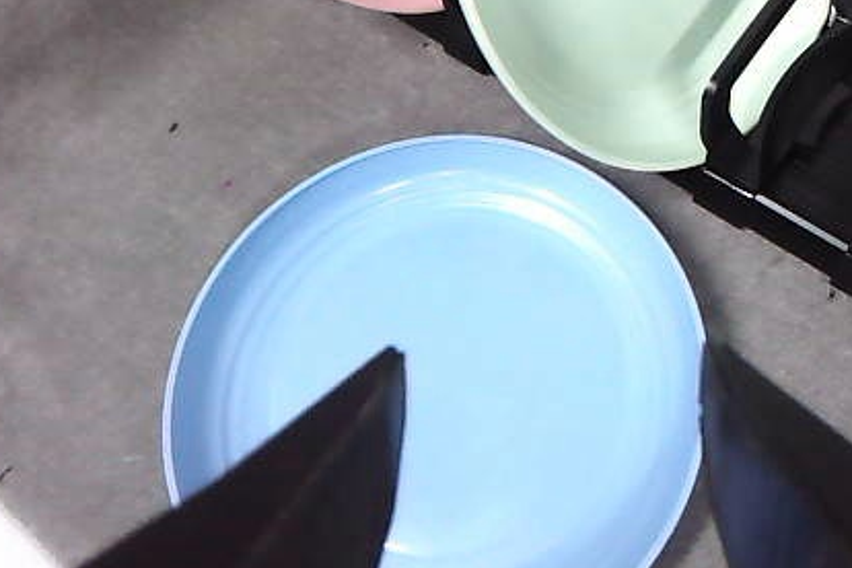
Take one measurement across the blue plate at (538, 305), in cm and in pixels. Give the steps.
Actual size ≈ 19.5 cm
Opposite edges: (246, 230), (660, 550)
Size in the image = sqrt((660 - 246)^2 + (550 - 230)^2) = 523 px
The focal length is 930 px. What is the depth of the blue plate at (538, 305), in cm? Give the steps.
Depth = focal length * actual size / size in the image = 930 * 19.5 / 523 = 34.7 cm
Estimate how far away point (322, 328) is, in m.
0.373
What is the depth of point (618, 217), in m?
0.368
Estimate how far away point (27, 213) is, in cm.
42.0
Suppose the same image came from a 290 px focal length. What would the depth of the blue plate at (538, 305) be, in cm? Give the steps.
Depth = focal length * actual size / size in the image = 290 * 19.5 / 523 = 10.8 cm
